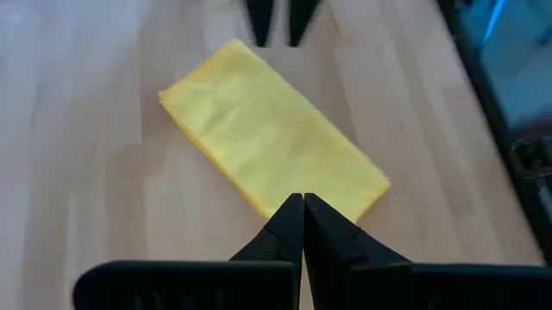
In terms of distance to the camera, between the point at (461, 170) and the point at (292, 207) the larger belongs to the point at (461, 170).
The camera depth at the point at (170, 147) is 37cm.
The point at (461, 170) and the point at (125, 16) sit about 54cm from each other.
The point at (109, 65) lies at roughly 41cm from the camera.
